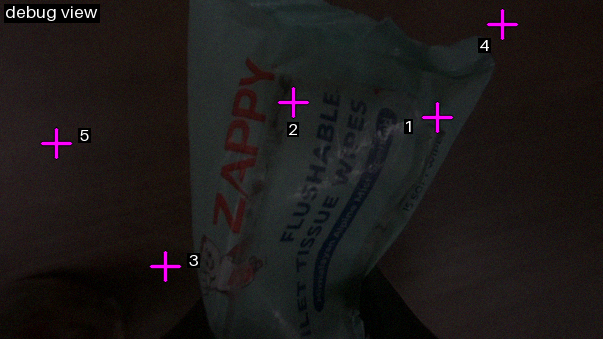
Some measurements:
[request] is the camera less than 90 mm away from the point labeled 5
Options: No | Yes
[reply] No
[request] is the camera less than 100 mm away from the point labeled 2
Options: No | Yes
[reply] Yes
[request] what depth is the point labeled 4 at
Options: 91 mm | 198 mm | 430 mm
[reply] 198 mm
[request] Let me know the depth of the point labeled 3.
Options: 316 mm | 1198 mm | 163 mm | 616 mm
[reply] 163 mm
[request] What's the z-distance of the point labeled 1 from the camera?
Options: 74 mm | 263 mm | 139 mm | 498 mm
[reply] 74 mm
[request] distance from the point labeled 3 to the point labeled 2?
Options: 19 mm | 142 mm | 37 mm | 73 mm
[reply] 142 mm
